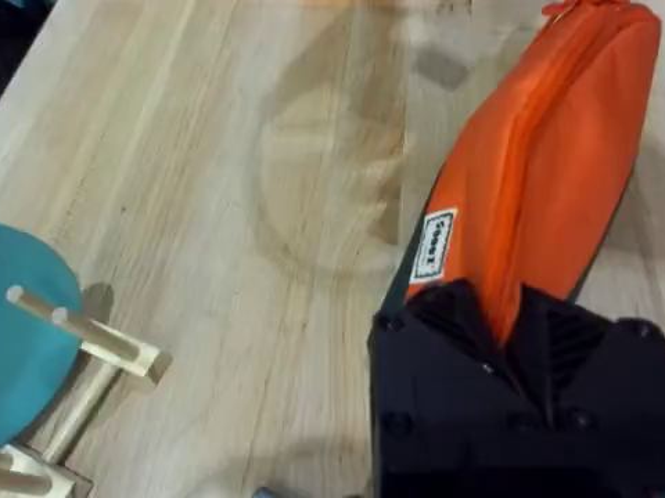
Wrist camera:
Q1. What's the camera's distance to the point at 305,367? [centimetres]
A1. 26.0 cm

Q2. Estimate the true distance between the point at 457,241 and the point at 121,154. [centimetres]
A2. 26.6 cm

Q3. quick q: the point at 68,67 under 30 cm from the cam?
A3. nope

